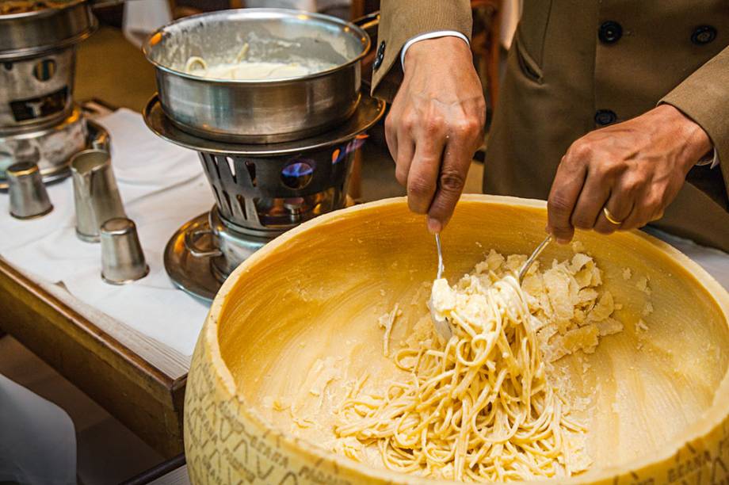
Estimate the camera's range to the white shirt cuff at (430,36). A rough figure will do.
4 feet
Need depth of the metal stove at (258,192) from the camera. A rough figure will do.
4 feet
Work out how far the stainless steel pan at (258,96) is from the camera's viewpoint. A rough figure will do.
4 feet
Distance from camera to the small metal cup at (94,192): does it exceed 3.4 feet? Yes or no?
yes
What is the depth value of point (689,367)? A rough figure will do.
4 feet
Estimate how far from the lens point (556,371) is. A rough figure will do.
4 feet
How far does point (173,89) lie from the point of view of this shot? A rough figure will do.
4 feet
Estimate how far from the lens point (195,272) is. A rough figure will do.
5 feet
